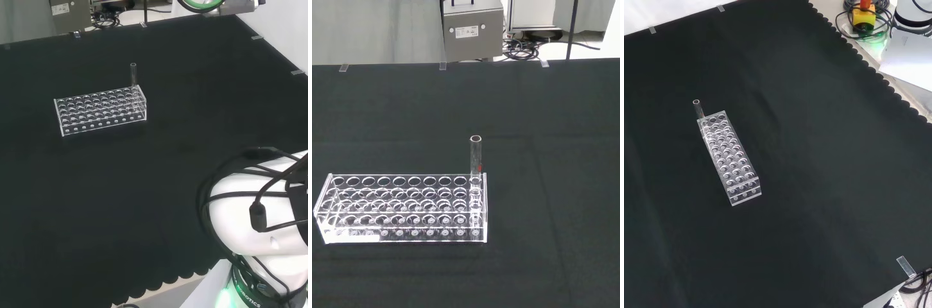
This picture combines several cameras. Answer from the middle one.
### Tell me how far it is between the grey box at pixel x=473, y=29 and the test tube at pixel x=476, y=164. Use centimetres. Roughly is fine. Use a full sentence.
Between the grey box at pixel x=473, y=29 and the test tube at pixel x=476, y=164, the distance is 128 cm.

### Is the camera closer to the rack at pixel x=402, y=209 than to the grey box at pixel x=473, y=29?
yes

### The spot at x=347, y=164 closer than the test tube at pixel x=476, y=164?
no

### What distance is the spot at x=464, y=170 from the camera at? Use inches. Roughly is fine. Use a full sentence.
The z-distance from the camera to the spot at x=464, y=170 is 29 in.

